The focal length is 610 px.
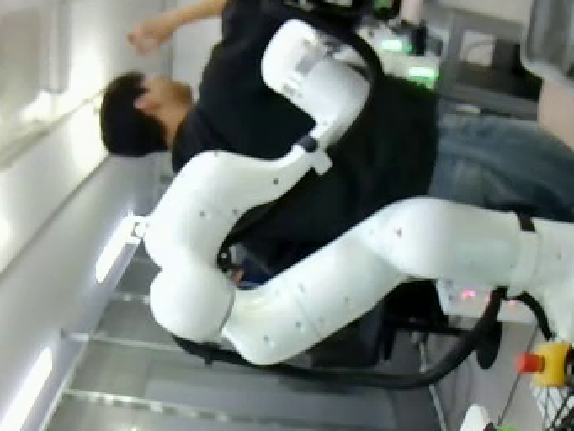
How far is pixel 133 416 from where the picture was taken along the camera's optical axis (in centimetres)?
383.0

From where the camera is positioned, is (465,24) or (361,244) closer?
(361,244)

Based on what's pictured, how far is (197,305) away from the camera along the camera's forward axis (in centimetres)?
81.7

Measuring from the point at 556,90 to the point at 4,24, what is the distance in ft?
7.970

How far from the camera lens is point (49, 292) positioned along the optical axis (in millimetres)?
3551

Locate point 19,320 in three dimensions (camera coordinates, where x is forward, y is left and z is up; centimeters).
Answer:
(317.5, 149.1, -55.6)

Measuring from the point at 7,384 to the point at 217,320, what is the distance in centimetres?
269.1

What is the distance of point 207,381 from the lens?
13.694ft

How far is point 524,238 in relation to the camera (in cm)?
83.5

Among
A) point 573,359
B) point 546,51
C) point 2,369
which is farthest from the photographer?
point 2,369

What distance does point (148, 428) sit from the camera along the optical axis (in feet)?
12.372

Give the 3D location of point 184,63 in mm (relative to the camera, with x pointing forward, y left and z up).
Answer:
(5632, 955, 1440)

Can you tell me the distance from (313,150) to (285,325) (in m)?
0.276

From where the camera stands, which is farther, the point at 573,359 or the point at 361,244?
the point at 573,359

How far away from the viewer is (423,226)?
78.5 cm

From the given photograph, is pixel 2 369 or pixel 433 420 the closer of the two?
pixel 2 369

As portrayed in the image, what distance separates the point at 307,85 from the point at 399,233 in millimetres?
277

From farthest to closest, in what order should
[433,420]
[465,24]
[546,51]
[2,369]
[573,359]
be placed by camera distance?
[433,420]
[2,369]
[465,24]
[573,359]
[546,51]

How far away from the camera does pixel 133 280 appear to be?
4851mm

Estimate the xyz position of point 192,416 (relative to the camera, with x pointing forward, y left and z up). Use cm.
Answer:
(392.6, 63.4, -133.1)

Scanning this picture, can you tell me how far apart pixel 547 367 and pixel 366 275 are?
1.350ft

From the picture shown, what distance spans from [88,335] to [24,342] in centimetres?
90.0

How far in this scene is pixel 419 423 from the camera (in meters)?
4.220
